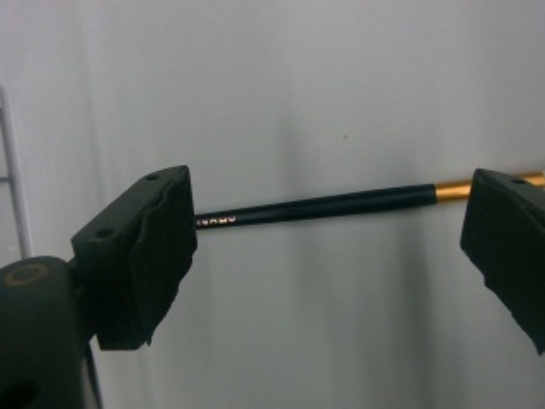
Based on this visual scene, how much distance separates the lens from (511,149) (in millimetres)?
123

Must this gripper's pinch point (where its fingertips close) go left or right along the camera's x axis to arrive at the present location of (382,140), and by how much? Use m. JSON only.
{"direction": "right", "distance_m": 0.026}

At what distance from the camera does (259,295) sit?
0.475ft

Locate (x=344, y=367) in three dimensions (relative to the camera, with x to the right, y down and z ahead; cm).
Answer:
(2.8, 6.2, 13.9)

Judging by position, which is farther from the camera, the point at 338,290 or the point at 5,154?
the point at 5,154

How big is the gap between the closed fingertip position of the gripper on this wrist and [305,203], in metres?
0.031

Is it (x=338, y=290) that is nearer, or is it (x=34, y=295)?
(x=34, y=295)

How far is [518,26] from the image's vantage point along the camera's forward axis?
120 millimetres

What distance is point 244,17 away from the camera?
14.0 cm

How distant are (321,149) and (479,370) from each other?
3.94 inches

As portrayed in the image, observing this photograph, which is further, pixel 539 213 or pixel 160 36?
pixel 160 36

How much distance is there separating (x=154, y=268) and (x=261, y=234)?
65 millimetres

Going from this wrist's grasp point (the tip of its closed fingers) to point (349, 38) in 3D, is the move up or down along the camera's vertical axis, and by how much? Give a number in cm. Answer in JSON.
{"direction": "up", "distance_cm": 5.6}

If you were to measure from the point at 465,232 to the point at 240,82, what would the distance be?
0.314 feet

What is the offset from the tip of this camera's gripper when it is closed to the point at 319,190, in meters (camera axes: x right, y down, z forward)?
(0.004, -0.001, 0.031)

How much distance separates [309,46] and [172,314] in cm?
11.7

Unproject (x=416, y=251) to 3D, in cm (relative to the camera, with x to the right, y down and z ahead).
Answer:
(5.3, 1.7, 13.1)

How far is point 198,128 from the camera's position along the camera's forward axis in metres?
0.147

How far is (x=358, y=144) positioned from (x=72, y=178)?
0.117 metres

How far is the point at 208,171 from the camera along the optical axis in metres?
0.147

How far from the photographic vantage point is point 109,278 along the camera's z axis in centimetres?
7.2

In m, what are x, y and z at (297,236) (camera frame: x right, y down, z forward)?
(0.010, 0.012, 0.141)

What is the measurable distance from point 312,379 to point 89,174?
121mm

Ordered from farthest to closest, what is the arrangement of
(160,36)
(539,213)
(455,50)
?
(160,36) → (455,50) → (539,213)

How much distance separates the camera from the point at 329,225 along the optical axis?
13.8 centimetres

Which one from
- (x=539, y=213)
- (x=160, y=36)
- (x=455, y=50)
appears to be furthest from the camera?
(x=160, y=36)

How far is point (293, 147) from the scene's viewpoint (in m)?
0.139
